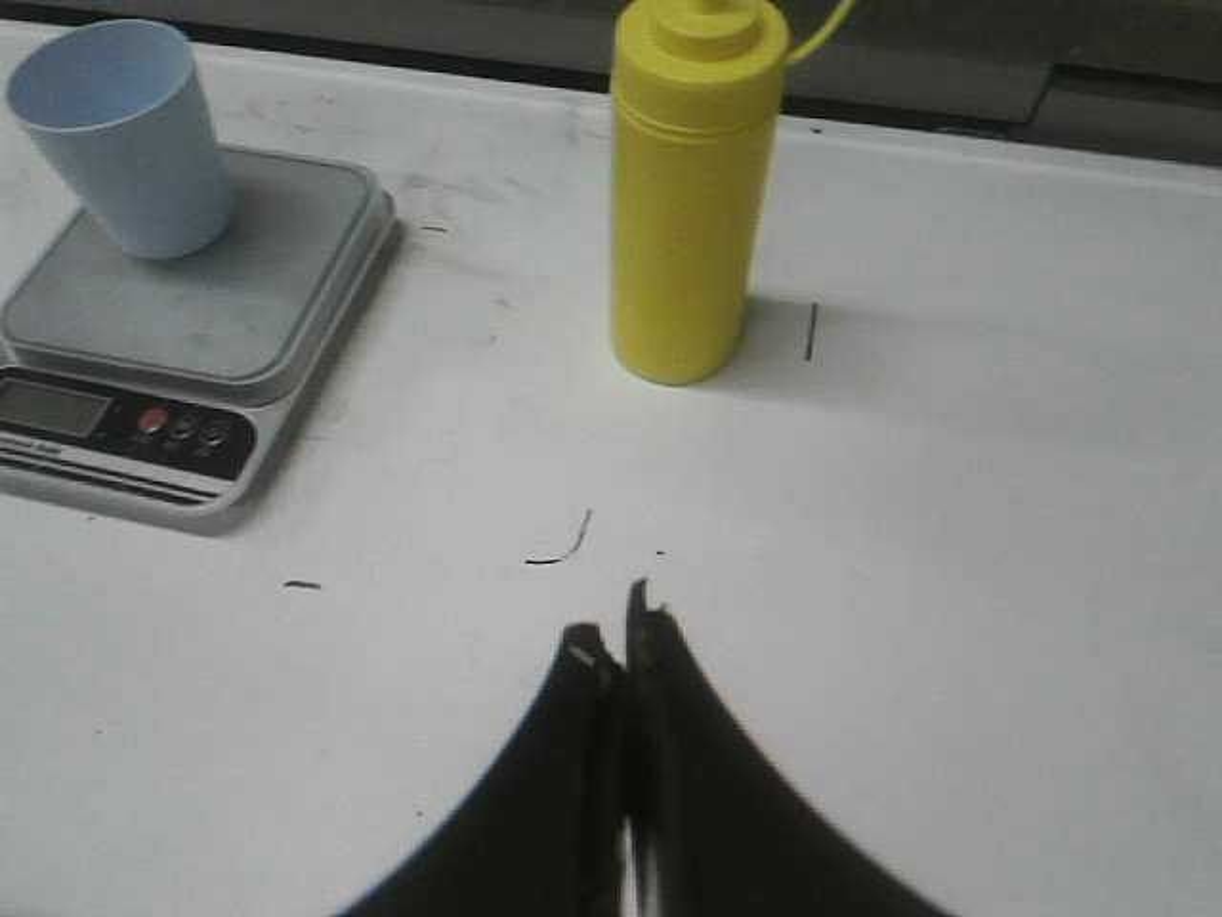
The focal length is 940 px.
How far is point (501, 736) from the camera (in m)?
0.353
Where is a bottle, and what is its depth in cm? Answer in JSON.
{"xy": [697, 77], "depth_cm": 31.6}
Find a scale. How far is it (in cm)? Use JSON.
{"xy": [159, 381], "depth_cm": 41.6}
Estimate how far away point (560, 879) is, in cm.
6.4
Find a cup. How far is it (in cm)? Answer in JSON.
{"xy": [107, 96], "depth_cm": 42.4}
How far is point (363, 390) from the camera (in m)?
0.446
